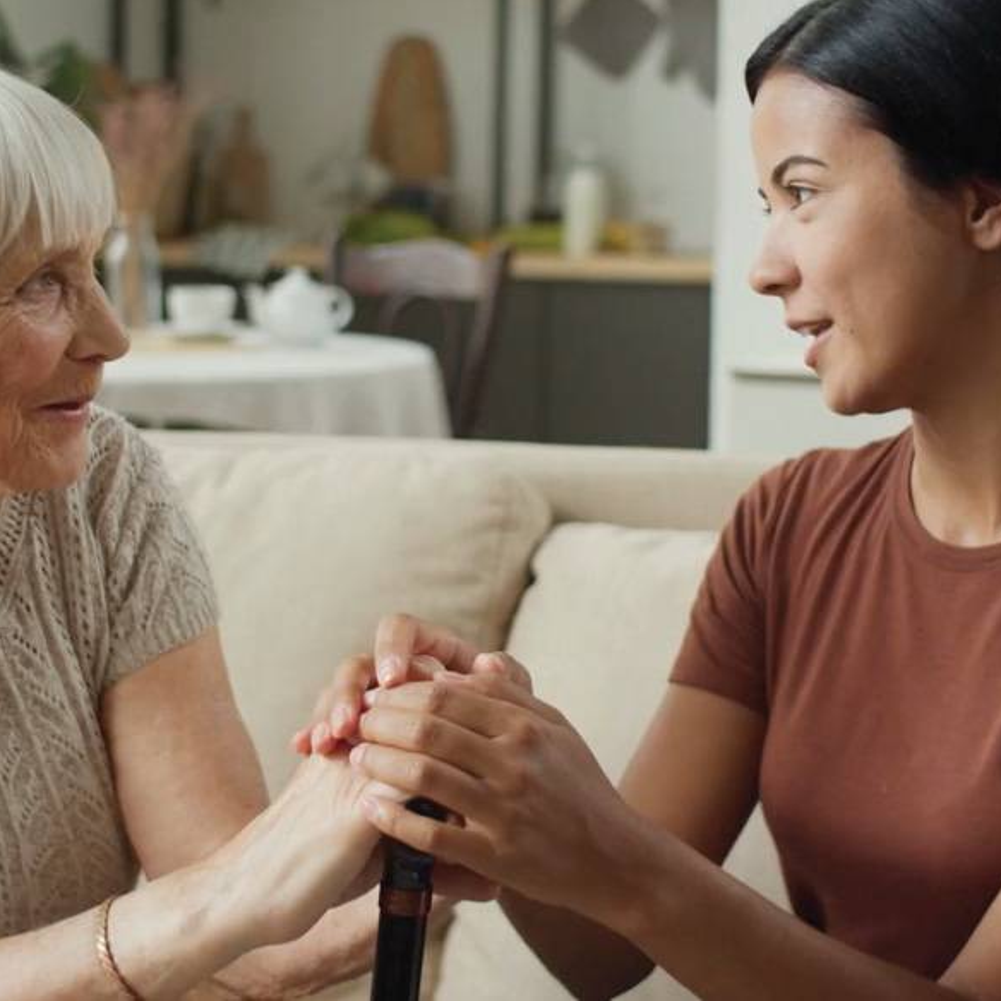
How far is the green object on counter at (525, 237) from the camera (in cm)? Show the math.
Edges: (496, 237), (562, 236)
Actual size ~ 18.0 cm
Size in pixels = sqrt((562 - 496)**2 + (237 - 236)**2) = 66 px
Focal length ~ 2250 px
Distance = focal length * actual size / size in pixels = 2250 * 18.0 / 66 = 613.6 cm
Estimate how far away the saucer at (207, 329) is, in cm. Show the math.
Edges: (167, 328), (239, 327)
Actual size ~ 13.4 cm
Size in pixels = sqrt((239 - 167)**2 + (328 - 327)**2) = 72 px
Distance = focal length * actual size / size in pixels = 2250 * 13.4 / 72 = 418.8 cm
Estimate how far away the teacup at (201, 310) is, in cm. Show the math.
Edges: (165, 309), (236, 309)
Actual size ~ 13.1 cm
Size in pixels = 236 - 165 = 71 px
Distance = focal length * actual size / size in pixels = 2250 * 13.1 / 71 = 415.1 cm
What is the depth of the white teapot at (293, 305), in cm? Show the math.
Edges: (247, 305), (353, 305)
Actual size ~ 19.8 cm
Size in pixels = 353 - 247 = 106 px
Distance = focal length * actual size / size in pixels = 2250 * 19.8 / 106 = 420.3 cm
